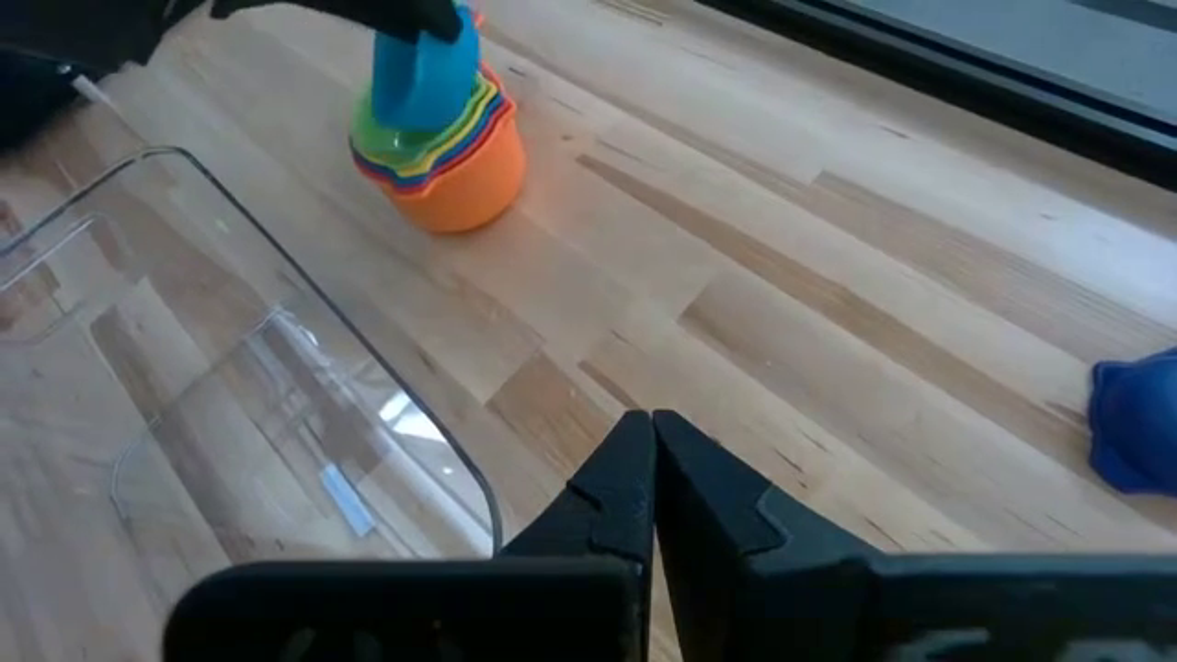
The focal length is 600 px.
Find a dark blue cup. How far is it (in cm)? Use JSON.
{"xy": [1137, 423], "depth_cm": 21.9}
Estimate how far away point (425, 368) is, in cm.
30.4
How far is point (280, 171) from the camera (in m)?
0.39
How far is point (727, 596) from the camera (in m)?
0.06
